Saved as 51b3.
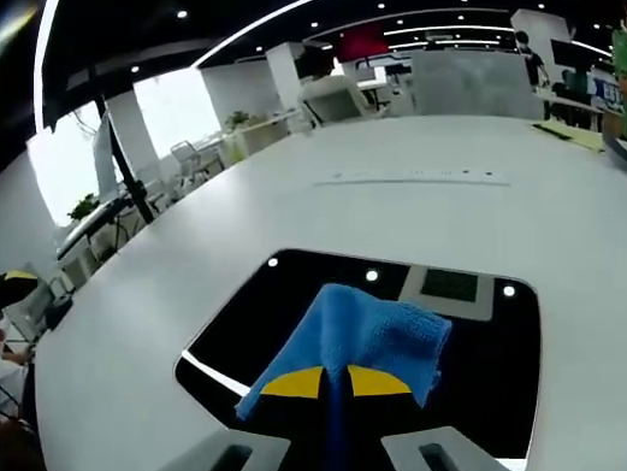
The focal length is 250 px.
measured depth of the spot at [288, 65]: 492.6cm.
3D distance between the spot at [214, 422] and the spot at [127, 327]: 18.9cm.
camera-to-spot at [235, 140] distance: 350.7cm.
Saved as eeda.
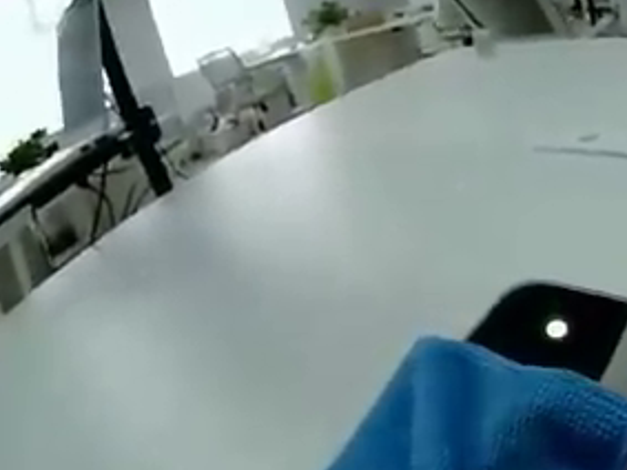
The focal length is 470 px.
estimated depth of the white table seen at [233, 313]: 27.1cm.
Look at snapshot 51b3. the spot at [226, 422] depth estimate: 11.2cm.
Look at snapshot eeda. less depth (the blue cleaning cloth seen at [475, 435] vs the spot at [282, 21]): The blue cleaning cloth seen at [475, 435].
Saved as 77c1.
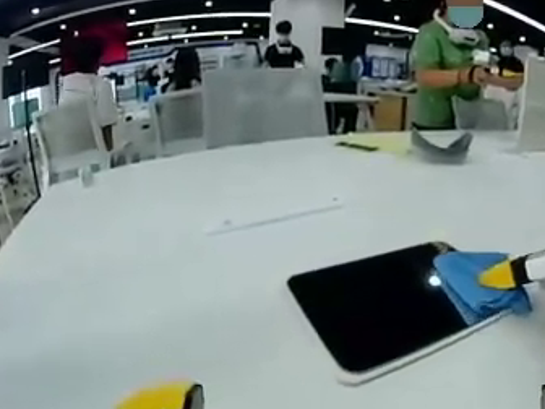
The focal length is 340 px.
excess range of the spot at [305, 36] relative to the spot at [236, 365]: 524.2cm.
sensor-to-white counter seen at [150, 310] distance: 35.6cm.
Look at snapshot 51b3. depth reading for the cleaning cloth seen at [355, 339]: 11.6cm.
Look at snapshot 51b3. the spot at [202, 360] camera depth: 15.6cm.
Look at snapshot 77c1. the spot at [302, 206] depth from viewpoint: 59.3cm.
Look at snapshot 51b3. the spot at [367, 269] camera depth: 19.1cm.
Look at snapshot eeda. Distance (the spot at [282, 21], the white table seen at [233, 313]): 533.0cm.
